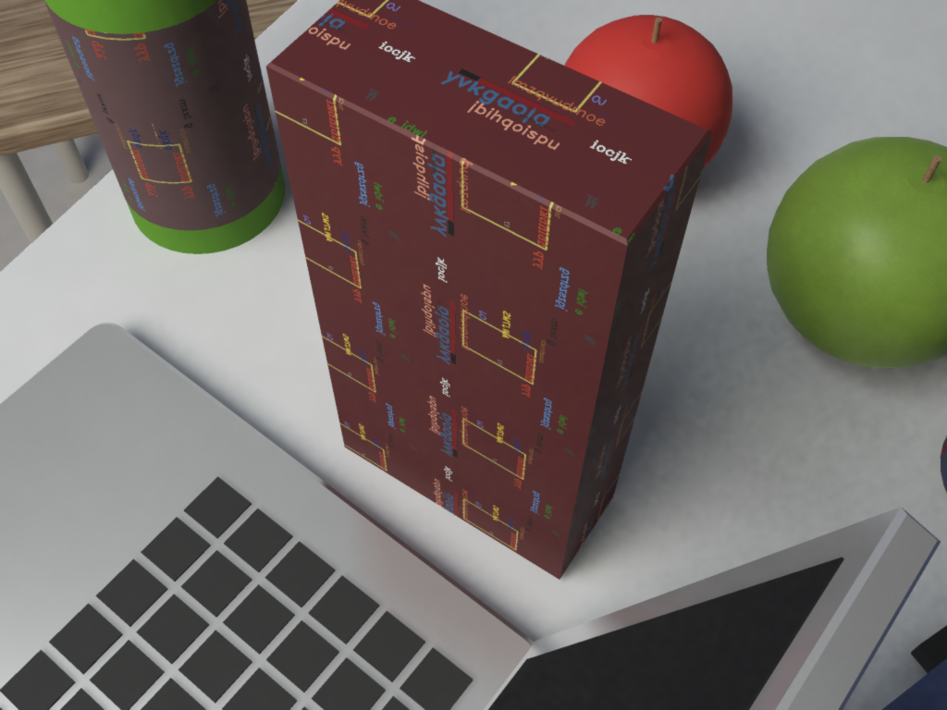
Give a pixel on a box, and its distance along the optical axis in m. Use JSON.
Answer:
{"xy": [482, 260], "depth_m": 0.238}

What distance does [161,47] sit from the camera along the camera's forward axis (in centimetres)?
34.1

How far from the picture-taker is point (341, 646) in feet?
1.081

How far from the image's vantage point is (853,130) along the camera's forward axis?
468 millimetres

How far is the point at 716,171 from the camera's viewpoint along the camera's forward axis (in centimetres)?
45.5

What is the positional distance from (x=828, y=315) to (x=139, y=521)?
0.798 ft

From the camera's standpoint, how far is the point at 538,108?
0.223 meters

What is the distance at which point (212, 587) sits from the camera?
339mm

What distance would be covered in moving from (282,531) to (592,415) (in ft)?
0.445

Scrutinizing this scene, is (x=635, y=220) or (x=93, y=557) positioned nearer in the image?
(x=635, y=220)

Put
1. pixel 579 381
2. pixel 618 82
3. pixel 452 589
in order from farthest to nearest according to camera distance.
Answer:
1. pixel 618 82
2. pixel 452 589
3. pixel 579 381

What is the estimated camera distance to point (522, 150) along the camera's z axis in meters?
0.217

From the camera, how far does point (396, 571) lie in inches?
13.50

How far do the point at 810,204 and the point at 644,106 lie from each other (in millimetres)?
160

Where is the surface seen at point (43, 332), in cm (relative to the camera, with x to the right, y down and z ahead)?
(-16.6, -0.9, 40.7)

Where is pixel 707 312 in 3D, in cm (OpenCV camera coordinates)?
(9.2, -1.7, 41.4)

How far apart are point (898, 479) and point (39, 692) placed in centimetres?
29.4

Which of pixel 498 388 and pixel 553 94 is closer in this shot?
pixel 553 94
